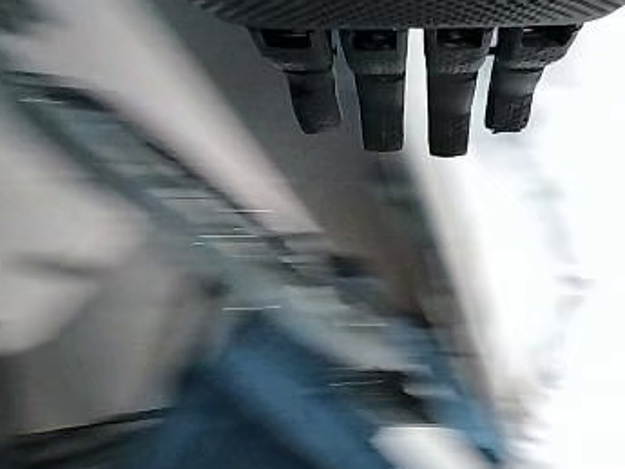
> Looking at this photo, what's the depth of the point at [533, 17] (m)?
roughly 0.074 meters
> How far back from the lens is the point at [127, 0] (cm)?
roughly 23.3 centimeters
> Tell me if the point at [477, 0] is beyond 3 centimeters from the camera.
yes
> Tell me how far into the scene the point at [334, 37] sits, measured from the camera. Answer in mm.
roughly 153 millimeters
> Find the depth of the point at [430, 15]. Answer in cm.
roughly 7.6 centimeters
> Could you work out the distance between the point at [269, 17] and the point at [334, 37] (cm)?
roughly 8.1 centimeters
